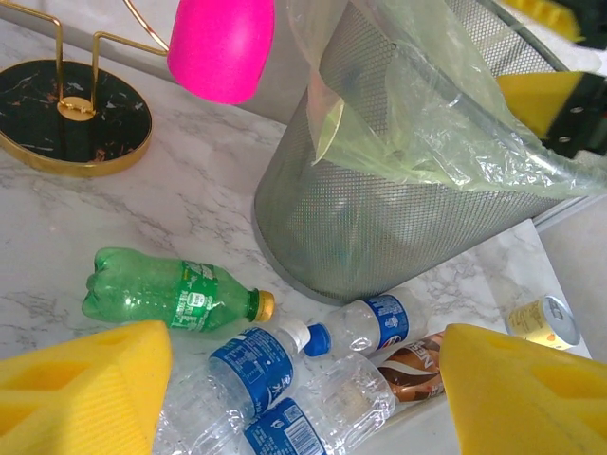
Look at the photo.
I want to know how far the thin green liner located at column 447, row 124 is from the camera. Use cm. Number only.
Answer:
20.6
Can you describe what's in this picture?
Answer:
Several plastic bottles and a can lie on a marble-patterned surface beside a tilted mesh bin with a plastic liner, with yellow gripper fingers in view.
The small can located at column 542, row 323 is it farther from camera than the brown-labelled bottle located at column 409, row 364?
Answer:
Yes
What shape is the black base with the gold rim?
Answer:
Round and flat
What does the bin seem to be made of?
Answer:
Metal mesh
